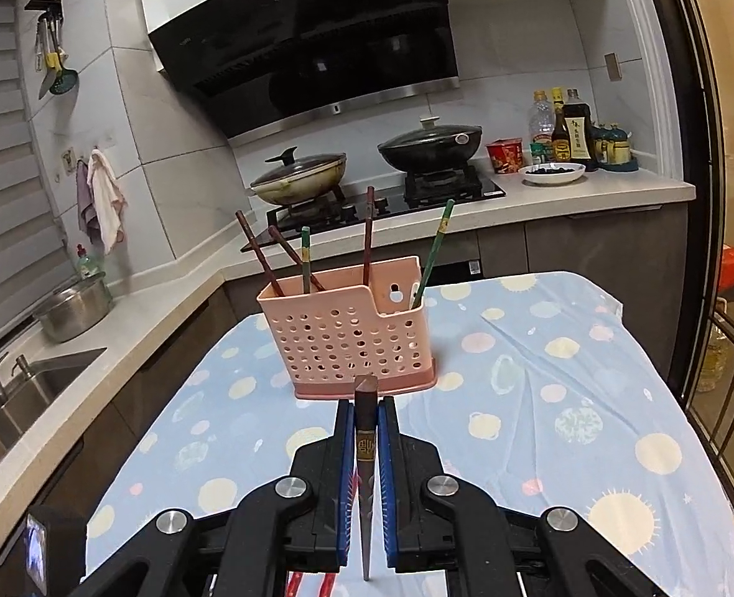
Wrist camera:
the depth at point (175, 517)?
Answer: 5.9 cm
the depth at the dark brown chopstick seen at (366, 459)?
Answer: 11.7 cm
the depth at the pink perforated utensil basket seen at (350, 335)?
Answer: 42.6 cm
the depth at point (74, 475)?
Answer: 44.5 cm
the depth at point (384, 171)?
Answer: 140.7 cm
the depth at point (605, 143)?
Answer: 97.5 cm
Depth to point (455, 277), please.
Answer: 94.8 cm
